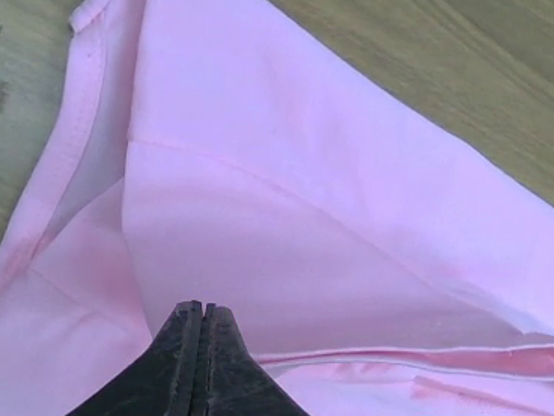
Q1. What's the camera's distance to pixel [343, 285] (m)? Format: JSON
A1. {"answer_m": 0.265}

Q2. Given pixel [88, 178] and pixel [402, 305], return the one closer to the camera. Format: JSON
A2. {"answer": "pixel [88, 178]"}

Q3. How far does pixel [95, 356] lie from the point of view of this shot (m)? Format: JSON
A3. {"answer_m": 0.228}

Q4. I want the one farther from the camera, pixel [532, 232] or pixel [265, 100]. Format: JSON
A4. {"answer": "pixel [532, 232]"}

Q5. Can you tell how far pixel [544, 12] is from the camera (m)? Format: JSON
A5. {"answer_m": 0.308}

